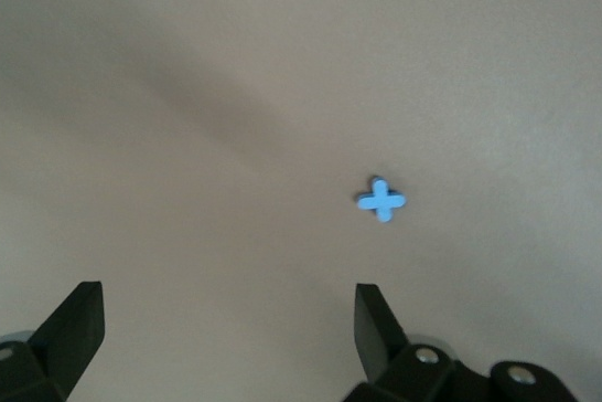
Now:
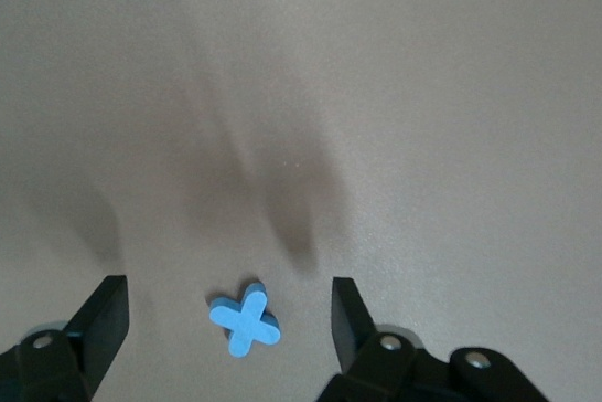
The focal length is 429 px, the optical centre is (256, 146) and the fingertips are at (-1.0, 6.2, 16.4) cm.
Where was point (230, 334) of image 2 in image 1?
[376, 211]
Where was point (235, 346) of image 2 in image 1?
[382, 216]
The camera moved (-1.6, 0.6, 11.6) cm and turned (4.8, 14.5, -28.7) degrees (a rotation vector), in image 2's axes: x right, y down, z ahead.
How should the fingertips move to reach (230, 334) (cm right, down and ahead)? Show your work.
Same point in image 1: (376, 211)
Lens distortion: small
Without the rotation = (376, 211) rotated by (-4.8, -14.5, 28.7) degrees = (216, 268)
Disparity in y = 268 - 334 = -66 px
Pixels from centre = 268 - 146 = 122 px
Depth = (focal length · move down - pixels from centre · move ahead) / disparity = (429 · 0.6 - 122 · 11.6) / (-66) = (257.4 - 1415.2) / (-66) = -1157.8 / (-66) = 17.5 cm
Right of the camera = (x - centre x) · depth / focal length = (230 - 256) · 17.5 / 429 = -1.1 cm
Down from the camera = (y - centre y) · depth / focal length = (334 - 146) · 17.5 / 429 = 7.7 cm
From the fingertips = (right, down, depth) - fingertips = (-1.1, 7.7, 17.5) - (-1.0, 6.2, 16.4) = (-0.1, 1.5, 1.1) cm
Is that point where the fingertips would close? maybe
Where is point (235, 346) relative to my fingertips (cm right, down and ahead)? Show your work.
Same point in image 1: (382, 216)
Lens distortion: small
Without the rotation = (382, 216) rotated by (-4.8, -14.5, 28.7) degrees = (219, 275)
Disparity in y = 275 - 346 = -71 px
Pixels from centre = 275 - 146 = 129 px
Depth = (focal length · move down - pixels from centre · move ahead) / disparity = (429 · 0.6 - 129 · 11.6) / (-71) = (257.4 - 1496.4) / (-71) = -1239 / (-71) = 17.5 cm
Right of the camera = (x - centre x) · depth / focal length = (235 - 256) · 17.5 / 429 = -0.9 cm
Down from the camera = (y - centre y) · depth / focal length = (346 - 146) · 17.5 / 429 = 8.2 cm
From the fingertips = (right, down, depth) - fingertips = (-0.9, 8.2, 17.5) - (-1.0, 6.2, 16.4) = (0.1, 2.0, 1.1) cm
Is that point where the fingertips would close? no
